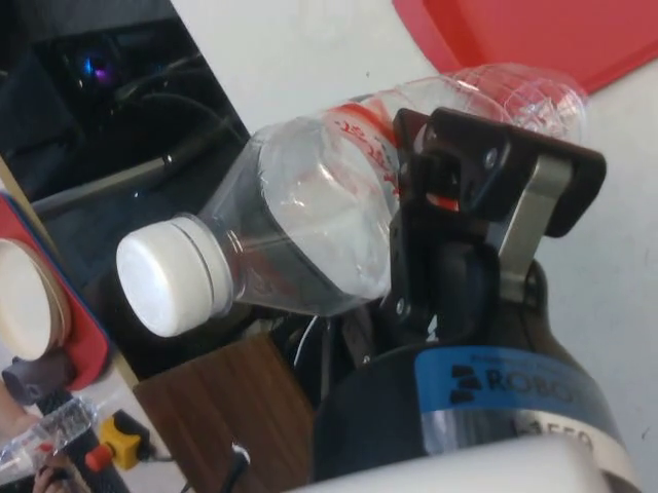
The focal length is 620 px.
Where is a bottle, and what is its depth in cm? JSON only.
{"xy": [60, 426], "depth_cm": 122.3}
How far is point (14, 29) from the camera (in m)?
2.17
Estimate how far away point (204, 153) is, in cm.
178.0
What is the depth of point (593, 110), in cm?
48.4
